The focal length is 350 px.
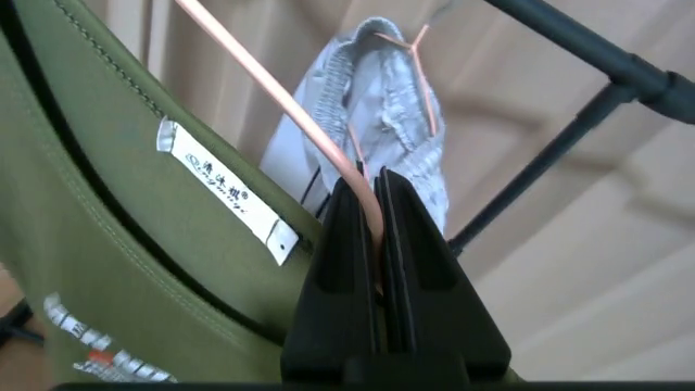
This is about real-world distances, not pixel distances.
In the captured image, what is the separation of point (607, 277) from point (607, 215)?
0.200 metres

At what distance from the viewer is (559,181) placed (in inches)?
24.63

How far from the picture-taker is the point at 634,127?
53.7 cm

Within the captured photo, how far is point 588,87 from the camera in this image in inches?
19.50

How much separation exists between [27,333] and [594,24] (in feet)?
4.346

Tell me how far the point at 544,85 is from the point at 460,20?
156 mm

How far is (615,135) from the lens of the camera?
0.550m

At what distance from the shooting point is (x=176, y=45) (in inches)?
22.84

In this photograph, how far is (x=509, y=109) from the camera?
1.777 feet

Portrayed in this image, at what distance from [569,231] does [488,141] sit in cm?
29.6

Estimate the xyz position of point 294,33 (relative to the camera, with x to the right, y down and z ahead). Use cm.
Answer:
(-7.9, -24.9, 53.2)

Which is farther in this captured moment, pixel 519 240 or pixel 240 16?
pixel 519 240

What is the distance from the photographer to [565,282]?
0.811 meters

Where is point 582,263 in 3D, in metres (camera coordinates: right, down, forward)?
(0.516, 0.146, 0.761)

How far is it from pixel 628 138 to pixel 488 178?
0.217 meters

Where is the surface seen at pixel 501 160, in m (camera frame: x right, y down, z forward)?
(0.267, -0.063, 0.605)

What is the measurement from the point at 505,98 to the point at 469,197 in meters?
0.205

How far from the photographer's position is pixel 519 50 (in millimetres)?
486

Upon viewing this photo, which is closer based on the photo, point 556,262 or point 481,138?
point 481,138

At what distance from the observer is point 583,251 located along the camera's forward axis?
0.735 meters
